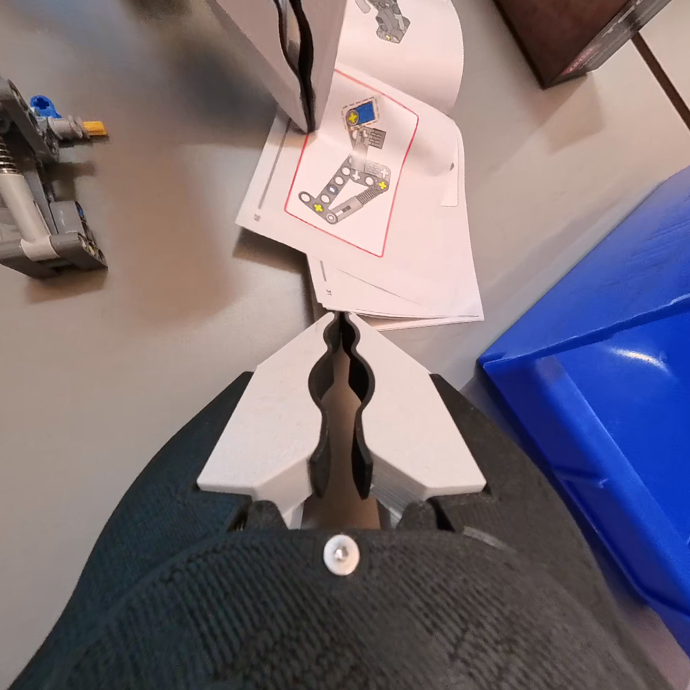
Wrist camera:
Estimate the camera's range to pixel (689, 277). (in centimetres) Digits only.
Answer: 9.2
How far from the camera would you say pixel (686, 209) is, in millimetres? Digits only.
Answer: 158
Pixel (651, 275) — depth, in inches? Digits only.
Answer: 4.4
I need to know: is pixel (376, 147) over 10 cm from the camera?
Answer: Yes
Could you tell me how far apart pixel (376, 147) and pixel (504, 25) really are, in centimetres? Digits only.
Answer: 17.4
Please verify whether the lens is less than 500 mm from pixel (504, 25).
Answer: Yes
